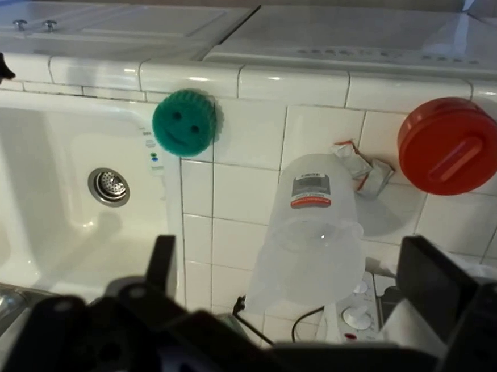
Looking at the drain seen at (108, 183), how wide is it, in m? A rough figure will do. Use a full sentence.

A grasp on the drain seen at (108, 183) requires a jaw opening of about 0.11 metres.

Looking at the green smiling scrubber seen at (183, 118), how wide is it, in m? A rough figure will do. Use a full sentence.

A grasp on the green smiling scrubber seen at (183, 118) requires a jaw opening of about 0.10 metres.

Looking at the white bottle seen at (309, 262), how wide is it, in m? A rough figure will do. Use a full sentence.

A grasp on the white bottle seen at (309, 262) requires a jaw opening of about 0.12 metres.

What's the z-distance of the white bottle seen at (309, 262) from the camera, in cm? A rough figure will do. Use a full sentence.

From the lens, the white bottle seen at (309, 262) is about 59 centimetres away.

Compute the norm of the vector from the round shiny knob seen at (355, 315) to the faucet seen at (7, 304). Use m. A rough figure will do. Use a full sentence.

A string stretched from the round shiny knob seen at (355, 315) to the faucet seen at (7, 304) would measure 0.60 metres.

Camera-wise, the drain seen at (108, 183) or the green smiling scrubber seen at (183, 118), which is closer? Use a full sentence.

Between the drain seen at (108, 183) and the green smiling scrubber seen at (183, 118), the lens is nearest to the green smiling scrubber.

